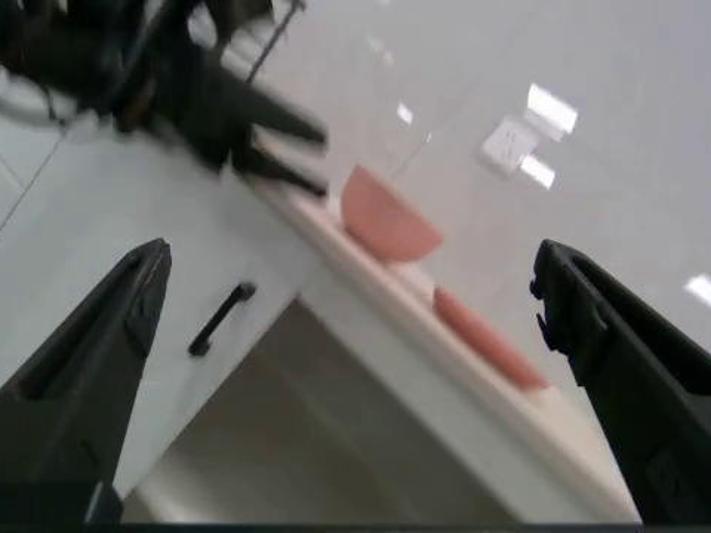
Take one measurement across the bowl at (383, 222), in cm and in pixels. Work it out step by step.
True span ≈ 12.5 cm
Endpoints: (346, 188), (420, 256)
Span in pixels = √((420 - 346)² + (256 - 188)²) = 100 px
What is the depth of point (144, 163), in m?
0.588
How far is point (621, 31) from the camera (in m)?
0.909
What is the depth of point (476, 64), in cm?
101.8
